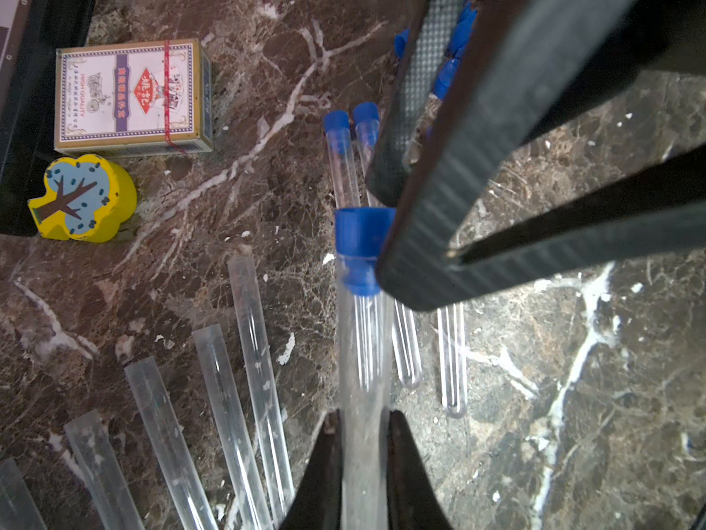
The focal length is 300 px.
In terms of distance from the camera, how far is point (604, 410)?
17.6 cm

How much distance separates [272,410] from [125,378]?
0.094 meters

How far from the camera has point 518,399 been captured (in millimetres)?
179

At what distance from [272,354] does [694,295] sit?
259 mm

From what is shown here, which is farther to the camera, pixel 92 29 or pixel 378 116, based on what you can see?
pixel 92 29

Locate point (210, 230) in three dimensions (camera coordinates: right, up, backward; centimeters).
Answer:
(-9.1, 2.1, -19.1)

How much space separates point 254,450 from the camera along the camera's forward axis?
7.22 inches

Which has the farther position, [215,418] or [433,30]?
[215,418]

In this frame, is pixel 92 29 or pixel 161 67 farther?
pixel 92 29

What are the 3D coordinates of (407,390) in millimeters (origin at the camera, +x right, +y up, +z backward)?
(33, -71, -181)

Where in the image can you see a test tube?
(361, 390)

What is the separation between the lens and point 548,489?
176mm

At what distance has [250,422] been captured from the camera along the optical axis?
0.607 feet

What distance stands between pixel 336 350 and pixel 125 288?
0.457 ft

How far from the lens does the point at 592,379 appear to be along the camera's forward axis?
0.177 metres

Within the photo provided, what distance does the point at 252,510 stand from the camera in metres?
0.182

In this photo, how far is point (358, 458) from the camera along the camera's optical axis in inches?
3.43

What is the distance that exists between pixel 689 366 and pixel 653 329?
1.11 inches
